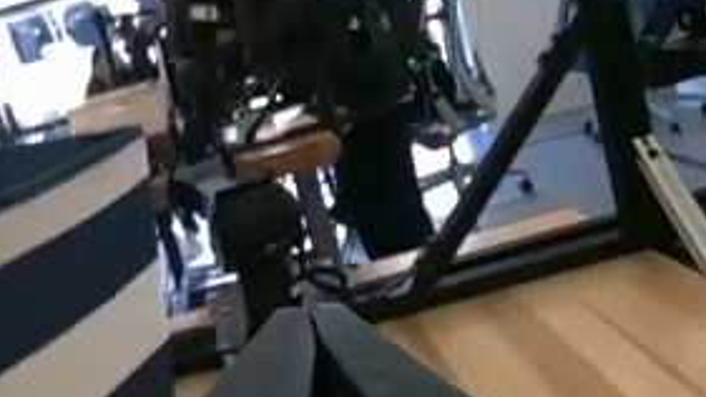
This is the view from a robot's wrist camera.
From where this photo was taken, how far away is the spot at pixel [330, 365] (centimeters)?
8.7 cm.
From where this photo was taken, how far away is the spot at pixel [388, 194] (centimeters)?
246.3 cm.
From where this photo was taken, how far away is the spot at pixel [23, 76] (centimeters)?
451.9 cm.
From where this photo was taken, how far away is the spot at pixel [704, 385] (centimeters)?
57.5 cm.
